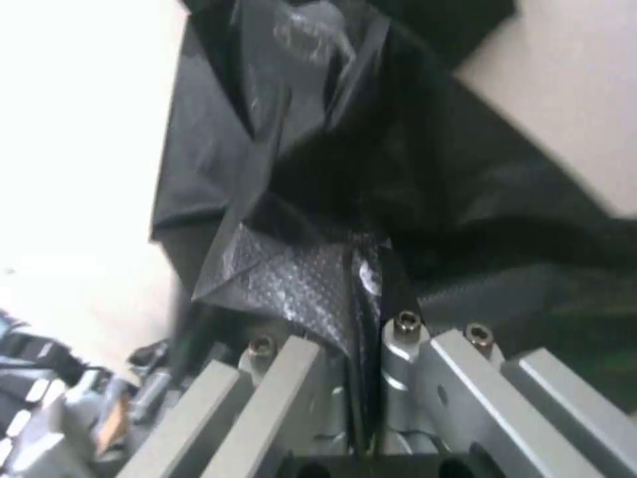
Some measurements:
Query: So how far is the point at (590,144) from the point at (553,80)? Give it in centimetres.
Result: 10.3 cm.
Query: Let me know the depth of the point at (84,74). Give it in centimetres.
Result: 45.1 cm.
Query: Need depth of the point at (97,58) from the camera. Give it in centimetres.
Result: 43.5 cm.
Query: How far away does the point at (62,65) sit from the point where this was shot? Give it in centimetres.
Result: 44.6 cm.
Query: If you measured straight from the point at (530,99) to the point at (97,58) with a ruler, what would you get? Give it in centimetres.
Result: 57.2 cm.
